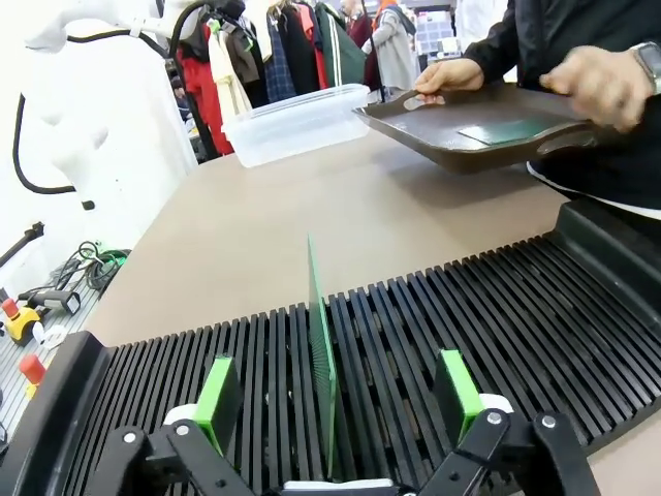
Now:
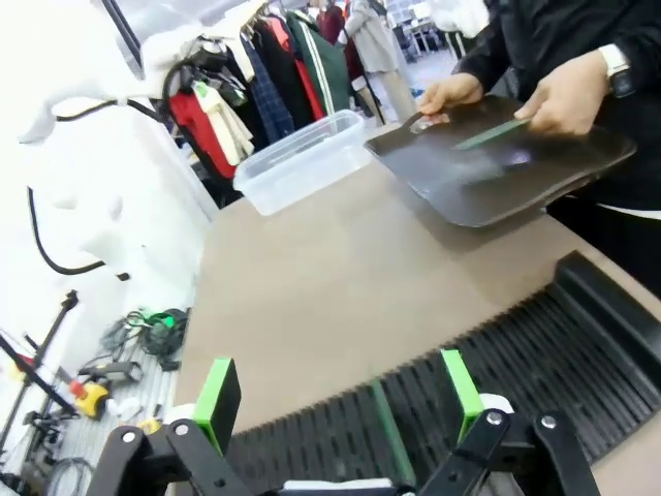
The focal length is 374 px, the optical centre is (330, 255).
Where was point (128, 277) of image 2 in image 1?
[93, 206]
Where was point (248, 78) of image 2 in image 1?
[264, 57]
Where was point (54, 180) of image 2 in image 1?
[47, 90]
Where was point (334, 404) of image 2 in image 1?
[259, 318]
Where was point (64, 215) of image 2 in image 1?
[48, 129]
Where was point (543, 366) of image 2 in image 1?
[540, 305]
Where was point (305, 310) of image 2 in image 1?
[258, 238]
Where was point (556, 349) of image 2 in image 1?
[556, 292]
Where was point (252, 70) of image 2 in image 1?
[270, 51]
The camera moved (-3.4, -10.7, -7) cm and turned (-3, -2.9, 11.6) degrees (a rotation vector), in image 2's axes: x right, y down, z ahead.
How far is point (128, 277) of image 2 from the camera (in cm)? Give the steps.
Same point in image 1: (93, 206)
Lens distortion: too large to triangulate
Estimated depth ~ 91.6 cm
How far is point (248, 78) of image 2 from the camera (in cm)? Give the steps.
Same point in image 1: (264, 57)
Lens distortion: too large to triangulate
Estimated depth ~ 174.2 cm
